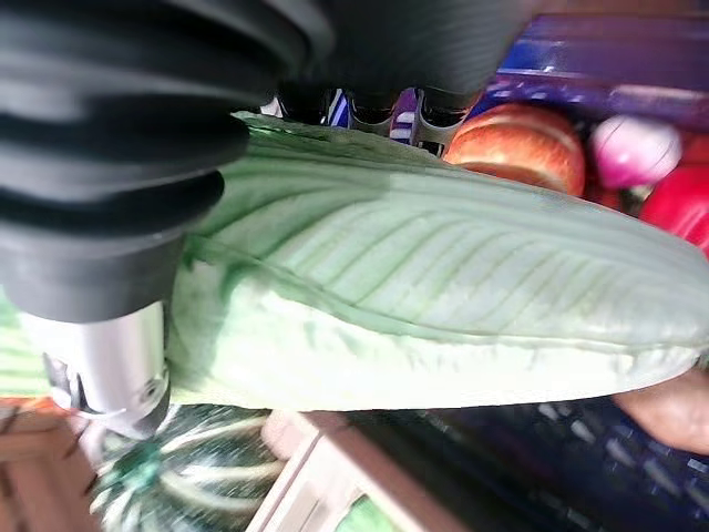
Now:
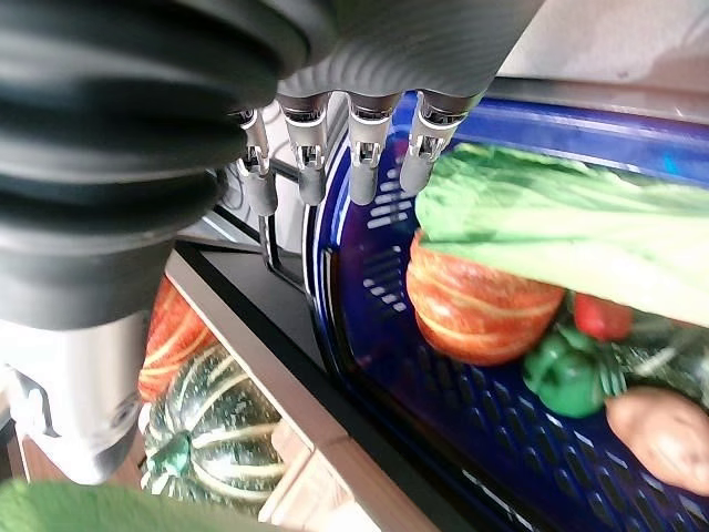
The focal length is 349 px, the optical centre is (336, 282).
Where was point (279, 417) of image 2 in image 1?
[272, 410]
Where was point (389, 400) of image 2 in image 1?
hidden
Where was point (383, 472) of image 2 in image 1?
[396, 458]
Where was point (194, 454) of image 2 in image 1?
[163, 461]
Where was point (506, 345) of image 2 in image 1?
hidden
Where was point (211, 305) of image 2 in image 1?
hidden
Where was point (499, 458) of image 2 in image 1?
[510, 436]
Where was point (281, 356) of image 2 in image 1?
hidden
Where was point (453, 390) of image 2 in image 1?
hidden
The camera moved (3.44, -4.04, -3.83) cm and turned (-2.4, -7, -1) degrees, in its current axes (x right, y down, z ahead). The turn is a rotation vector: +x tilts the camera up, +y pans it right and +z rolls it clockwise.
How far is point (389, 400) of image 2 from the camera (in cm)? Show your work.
In image 1: hidden, so can't triangulate
Depth ≈ 37.6 cm
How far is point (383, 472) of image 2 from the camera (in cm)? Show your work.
In image 1: (396, 458)
Lens distortion: small
Corrected for the turn = (396, 458) rotated by (2.4, 7, 1) degrees = (436, 446)
Shift in x = 436 - 383 = 53 px
Pixels from centre = 436 - 336 = 100 px
Depth = (focal length × move right - pixels from centre × move ahead) / shift = (349 × 3.44 - 100 × (-3.83)) / 53 = (1200.56 - (-383)) / 53 = 1583.56 / 53 = 29.9 cm
